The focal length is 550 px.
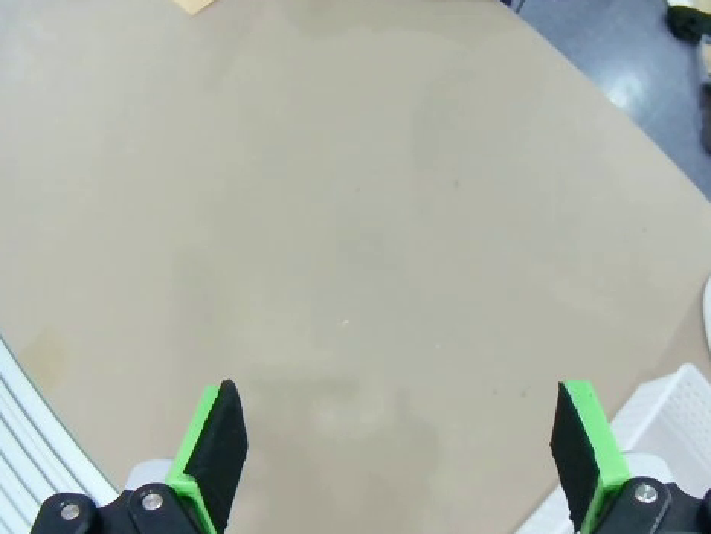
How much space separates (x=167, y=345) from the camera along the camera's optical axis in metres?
0.428

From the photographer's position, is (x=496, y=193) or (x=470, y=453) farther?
(x=496, y=193)

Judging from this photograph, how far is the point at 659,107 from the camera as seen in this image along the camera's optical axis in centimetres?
158.3

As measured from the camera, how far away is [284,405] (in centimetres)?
42.6

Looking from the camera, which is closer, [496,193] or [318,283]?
[318,283]

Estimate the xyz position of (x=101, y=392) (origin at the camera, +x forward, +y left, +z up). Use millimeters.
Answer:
(414, 208, -103)

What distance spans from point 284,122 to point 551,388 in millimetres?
330

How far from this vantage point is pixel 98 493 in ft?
1.651

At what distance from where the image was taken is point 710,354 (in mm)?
469

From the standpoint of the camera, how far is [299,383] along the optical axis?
43.1cm

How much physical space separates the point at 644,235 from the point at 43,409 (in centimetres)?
64.6

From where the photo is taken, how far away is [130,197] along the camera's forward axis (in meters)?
0.455

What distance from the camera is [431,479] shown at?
421 mm

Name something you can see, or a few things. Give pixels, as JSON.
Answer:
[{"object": "white mesh basket", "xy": [701, 435]}]

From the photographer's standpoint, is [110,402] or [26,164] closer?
[110,402]

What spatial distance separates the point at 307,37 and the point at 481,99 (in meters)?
0.181

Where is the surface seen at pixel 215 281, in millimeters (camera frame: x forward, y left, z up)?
(445, 114, -12)

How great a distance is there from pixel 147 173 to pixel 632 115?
1.572m
